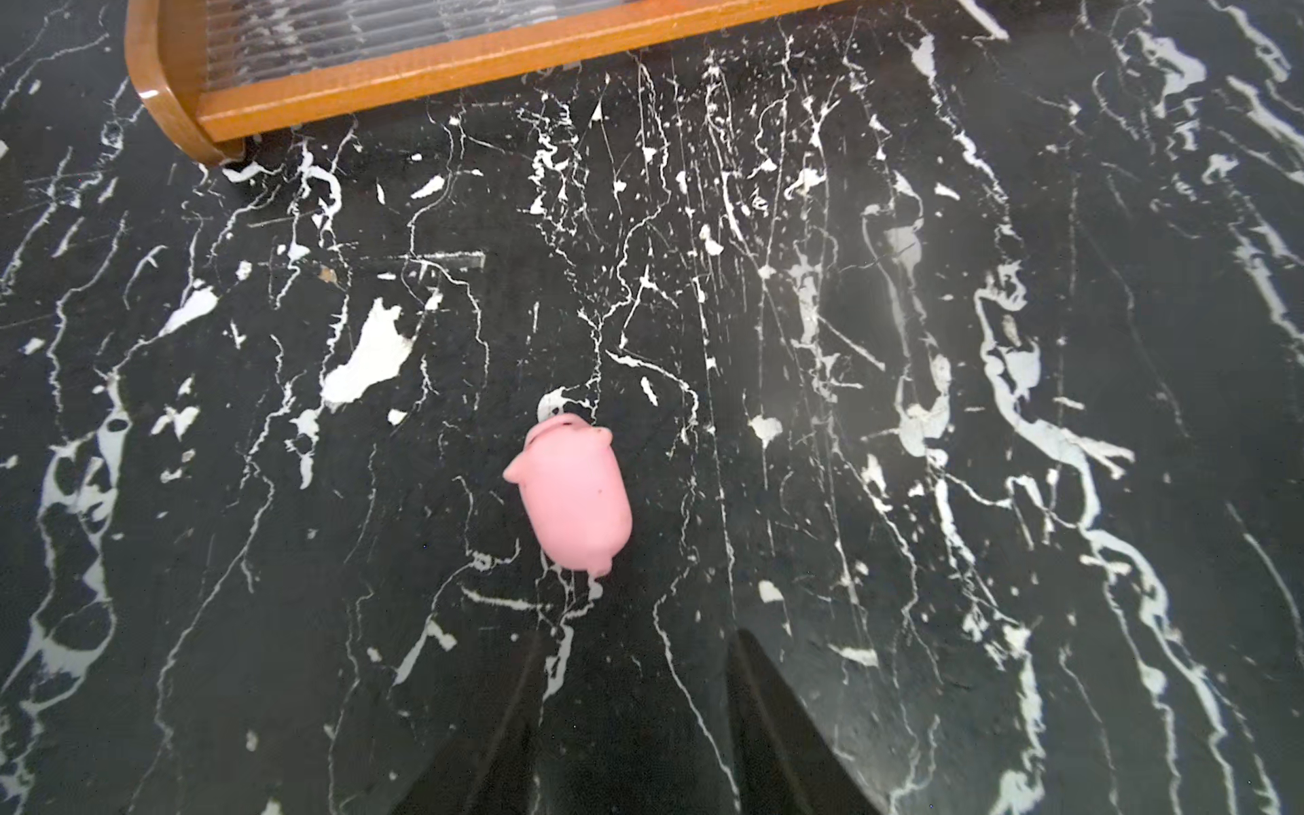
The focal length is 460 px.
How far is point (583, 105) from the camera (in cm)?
20.8
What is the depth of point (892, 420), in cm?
16.5
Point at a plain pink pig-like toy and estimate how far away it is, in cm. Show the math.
Pixel: (581, 528)
Opposite edges: (530, 521), (620, 473)
Apparent size = sqrt((620 - 530)**2 + (521 - 473)**2) = 102 px
Actual size ~ 2.8 cm
Depth = focal length * actual size / apparent size = 460 * 2.8 / 102 = 12.6 cm
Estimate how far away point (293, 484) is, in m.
0.152
